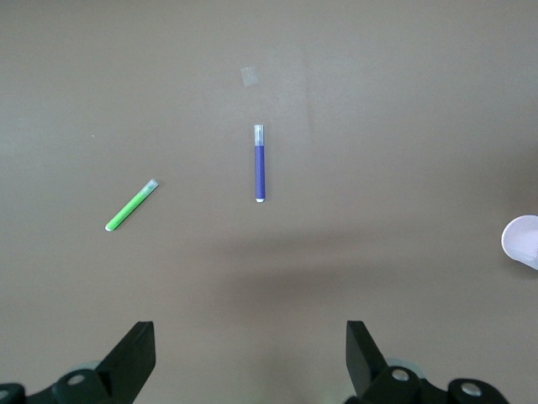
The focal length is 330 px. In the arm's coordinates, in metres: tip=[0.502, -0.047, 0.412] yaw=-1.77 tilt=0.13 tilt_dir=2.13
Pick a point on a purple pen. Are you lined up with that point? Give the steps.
Purple pen: pixel (259, 164)
Spot straight below the gripper: (289, 198)
Error right in the image ≈ -0.051 m
Error up in the image ≈ 0.060 m
Image right, in the arm's axes = (cos(yaw), sin(yaw)) = (cos(-1.77), sin(-1.77)) = (-0.198, -0.980)
Image up, in the arm's axes = (-sin(yaw), cos(yaw)) = (0.980, -0.198)
Move = error right × image right + error up × image up = -0.051 × (-0.198, -0.980) + 0.060 × (0.980, -0.198) = (0.069, 0.038) m
Goal = tip + move = (0.502, -0.047) + (0.069, 0.038) = (0.571, -0.009) m
Length of the move = √(0.069² + 0.038²) = 0.079 m
Lined up (within 0.02 m)? 0.079 ≥ 0.02, so no
